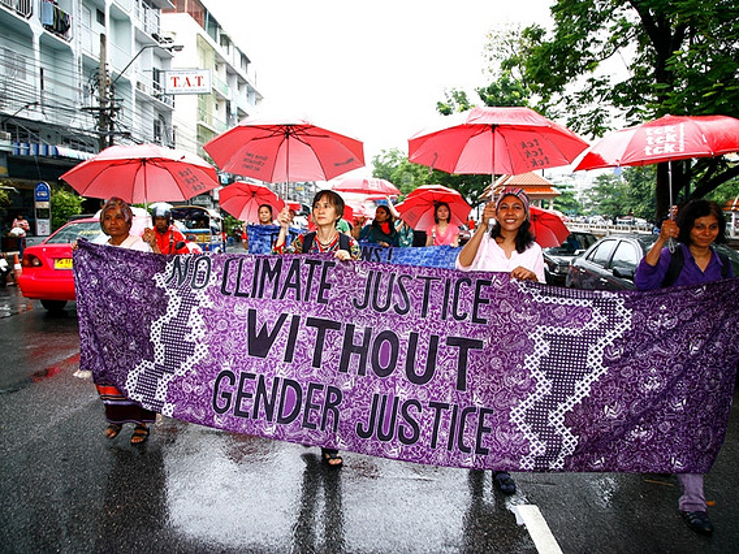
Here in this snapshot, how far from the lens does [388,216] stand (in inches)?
300

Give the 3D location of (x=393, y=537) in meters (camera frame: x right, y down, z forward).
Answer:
(0.13, 1.41, 2.81)

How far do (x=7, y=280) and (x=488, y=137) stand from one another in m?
13.4

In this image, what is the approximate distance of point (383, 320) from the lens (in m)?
3.29

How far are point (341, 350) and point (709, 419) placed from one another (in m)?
2.18

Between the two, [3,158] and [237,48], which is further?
[237,48]

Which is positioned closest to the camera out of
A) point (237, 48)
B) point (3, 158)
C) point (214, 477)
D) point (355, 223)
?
point (214, 477)

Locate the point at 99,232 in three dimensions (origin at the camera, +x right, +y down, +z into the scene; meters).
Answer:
(-4.82, -0.80, 9.27)

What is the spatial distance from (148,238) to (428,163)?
298 centimetres

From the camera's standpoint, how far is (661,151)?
423 centimetres

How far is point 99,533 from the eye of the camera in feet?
9.06

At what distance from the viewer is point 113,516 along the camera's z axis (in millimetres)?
2931

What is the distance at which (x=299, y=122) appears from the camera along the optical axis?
13.9ft

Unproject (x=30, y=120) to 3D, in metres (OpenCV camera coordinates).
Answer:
(-13.04, -6.03, 19.96)

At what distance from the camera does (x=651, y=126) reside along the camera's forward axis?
4.48 m

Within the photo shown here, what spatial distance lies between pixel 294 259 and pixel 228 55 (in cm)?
5332

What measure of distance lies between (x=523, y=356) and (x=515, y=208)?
1027mm

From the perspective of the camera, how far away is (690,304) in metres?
3.09

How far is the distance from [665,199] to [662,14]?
4.39 meters

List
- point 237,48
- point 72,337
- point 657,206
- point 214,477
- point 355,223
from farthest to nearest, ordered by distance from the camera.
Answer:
point 237,48
point 657,206
point 355,223
point 72,337
point 214,477

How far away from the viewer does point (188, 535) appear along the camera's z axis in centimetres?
278

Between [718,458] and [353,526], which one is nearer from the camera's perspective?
[353,526]

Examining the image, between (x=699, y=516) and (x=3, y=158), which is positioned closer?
(x=699, y=516)
